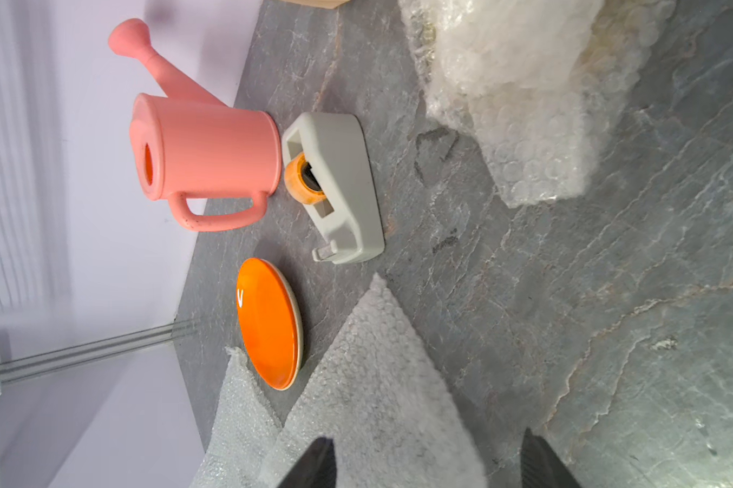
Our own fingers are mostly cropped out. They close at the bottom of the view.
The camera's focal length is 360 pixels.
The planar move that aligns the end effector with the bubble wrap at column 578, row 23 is 6.5 centimeters right and 10.1 centimeters up.
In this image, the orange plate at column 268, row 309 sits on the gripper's left.
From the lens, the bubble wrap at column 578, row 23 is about 15.3 centimeters away.
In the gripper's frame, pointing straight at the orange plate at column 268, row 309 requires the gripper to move down.
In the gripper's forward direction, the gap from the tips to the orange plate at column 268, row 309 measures 30.7 centimeters.
